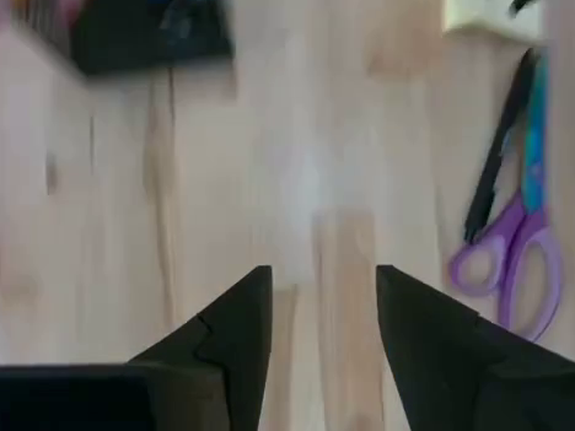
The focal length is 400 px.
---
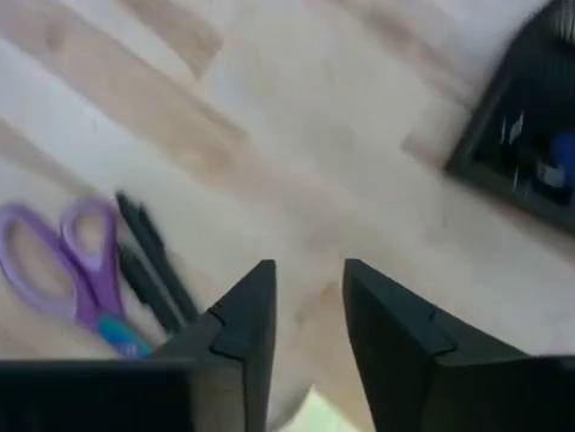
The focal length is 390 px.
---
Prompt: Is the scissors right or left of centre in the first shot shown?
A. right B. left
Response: A

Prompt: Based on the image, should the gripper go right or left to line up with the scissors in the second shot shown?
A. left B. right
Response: A

